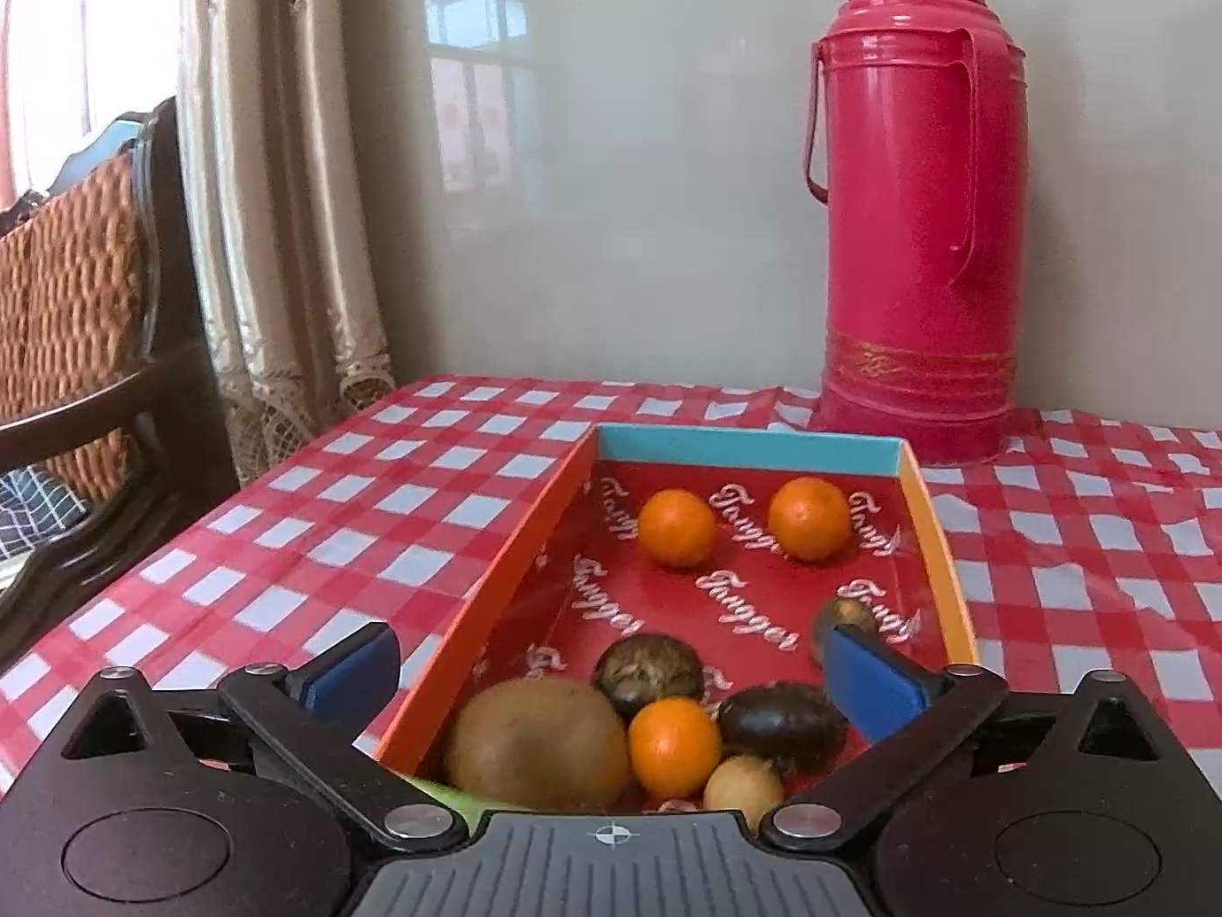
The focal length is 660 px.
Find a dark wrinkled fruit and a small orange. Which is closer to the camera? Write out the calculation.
Dark wrinkled fruit: at (788, 724), depth ≈ 18.9 cm
Small orange: at (675, 520), depth ≈ 30.2 cm
Comparison: 18.9 < 30.2
Closer to the camera: dark wrinkled fruit
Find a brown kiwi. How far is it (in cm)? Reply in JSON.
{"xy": [537, 743], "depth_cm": 17.9}
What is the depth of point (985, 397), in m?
0.381
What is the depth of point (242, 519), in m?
0.395
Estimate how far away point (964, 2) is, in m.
0.286
